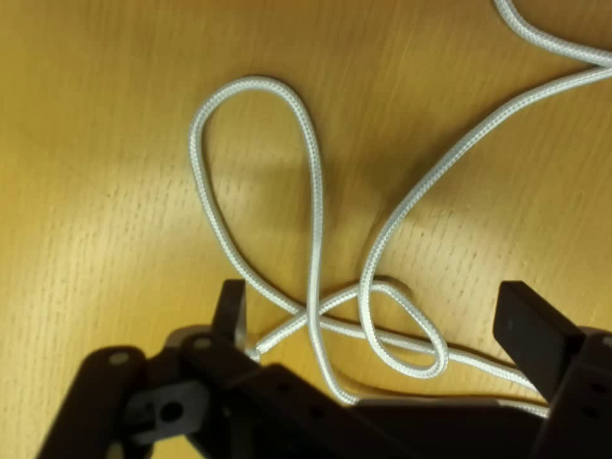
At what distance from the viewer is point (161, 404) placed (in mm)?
110

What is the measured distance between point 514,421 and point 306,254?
15.6 cm

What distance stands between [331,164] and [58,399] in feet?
0.698

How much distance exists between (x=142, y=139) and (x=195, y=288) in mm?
83

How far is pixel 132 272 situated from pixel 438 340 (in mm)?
165

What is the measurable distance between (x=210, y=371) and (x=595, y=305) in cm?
21.5

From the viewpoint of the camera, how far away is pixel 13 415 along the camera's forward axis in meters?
0.280

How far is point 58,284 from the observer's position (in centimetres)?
25.5

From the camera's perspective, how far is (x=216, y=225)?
0.238 metres

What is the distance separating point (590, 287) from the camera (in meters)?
0.237

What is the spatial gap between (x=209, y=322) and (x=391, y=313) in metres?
0.099

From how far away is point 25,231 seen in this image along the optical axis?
0.247 meters

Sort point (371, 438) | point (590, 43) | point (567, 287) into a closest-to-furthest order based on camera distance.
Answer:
point (371, 438)
point (590, 43)
point (567, 287)

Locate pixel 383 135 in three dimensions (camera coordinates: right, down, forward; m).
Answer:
(0.036, -0.045, 0.224)

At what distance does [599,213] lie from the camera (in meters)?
0.228

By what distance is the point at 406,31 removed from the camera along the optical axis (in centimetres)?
21.2

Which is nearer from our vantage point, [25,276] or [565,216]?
[565,216]

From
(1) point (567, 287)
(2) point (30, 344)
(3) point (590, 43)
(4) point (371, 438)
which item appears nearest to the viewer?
(4) point (371, 438)

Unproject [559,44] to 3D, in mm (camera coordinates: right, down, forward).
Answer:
(108, -79, 206)

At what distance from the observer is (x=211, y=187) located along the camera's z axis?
0.773ft

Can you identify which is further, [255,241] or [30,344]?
[30,344]

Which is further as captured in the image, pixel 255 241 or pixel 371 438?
pixel 255 241

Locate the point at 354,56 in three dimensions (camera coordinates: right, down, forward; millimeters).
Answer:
(22, -79, 216)
